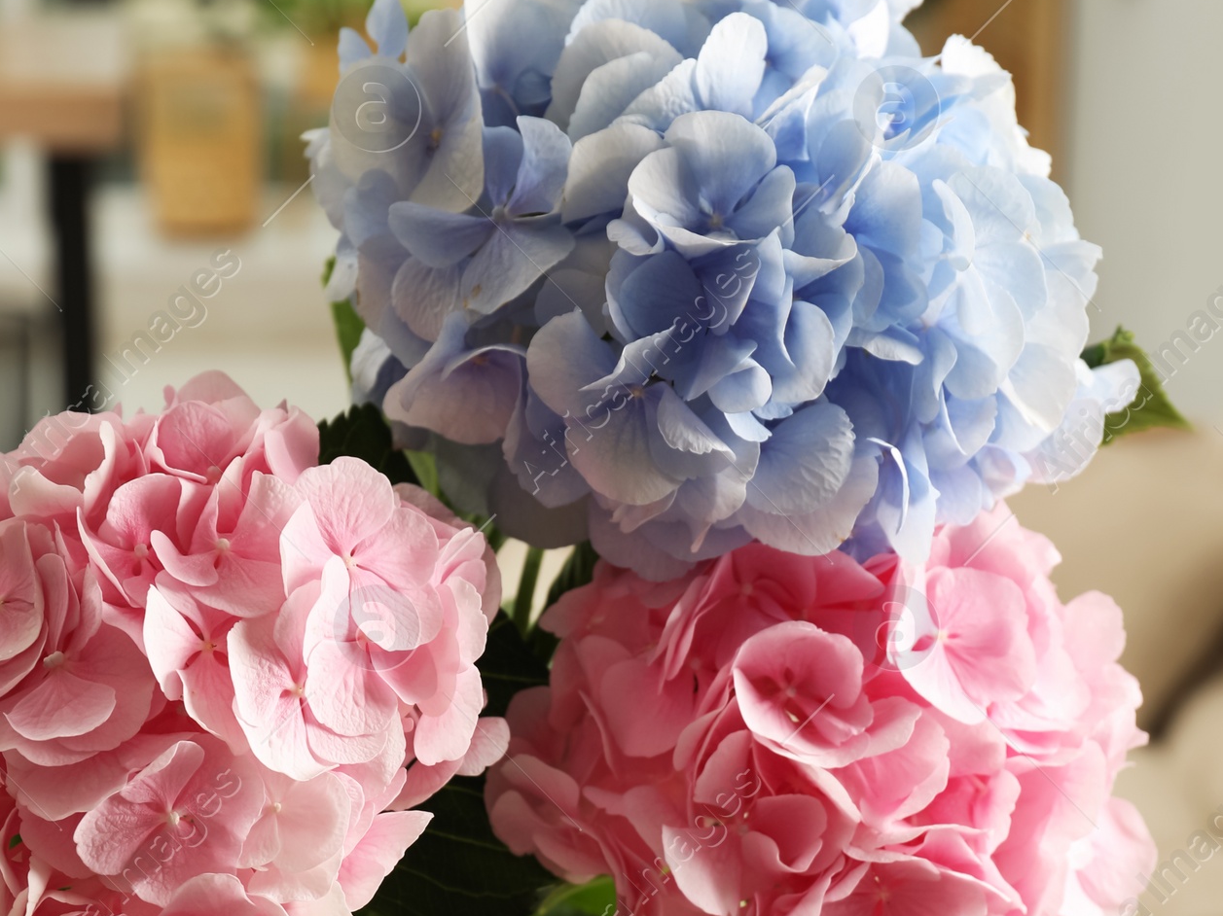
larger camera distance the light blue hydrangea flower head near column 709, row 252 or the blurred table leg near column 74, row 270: the blurred table leg
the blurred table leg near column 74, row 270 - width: 4.6cm
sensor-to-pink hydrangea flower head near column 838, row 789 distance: 88.5cm
